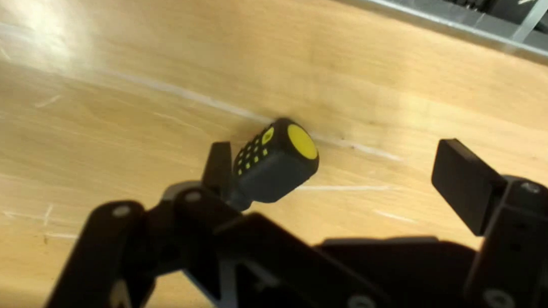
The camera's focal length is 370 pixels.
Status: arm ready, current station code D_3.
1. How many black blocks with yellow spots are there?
There is one black block with yellow spots.
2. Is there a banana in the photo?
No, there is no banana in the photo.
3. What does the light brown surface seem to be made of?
Wood.
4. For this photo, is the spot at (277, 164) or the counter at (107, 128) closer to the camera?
the spot at (277, 164)
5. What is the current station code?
The current station code is D_3.
